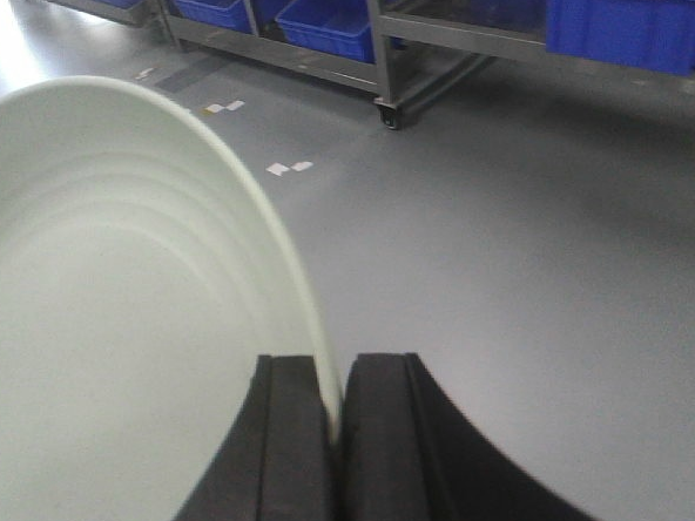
Question: Which has more distance from the camera: the plate at pixel column 93, row 315 or the rack castor at pixel column 389, row 119?
Answer: The rack castor.

Question: Distance of point column 39, row 108 from the lens in metres?
Answer: 0.17 m.

Question: Can you tell how far point column 289, row 52 is from the camera in metres?
Answer: 2.11 m.

Question: How far does the camera sit from point column 620, row 11 in metres?
Answer: 1.26 m.

Question: Depth-wise, which is further back, point column 310, row 122 or point column 437, row 357?
Answer: Point column 310, row 122.

Question: From the camera's point of view, is point column 297, row 4 more than 4 m away?
Answer: Nope.

Question: What's the camera's distance to point column 652, row 0 in metres?
Answer: 1.21 m.

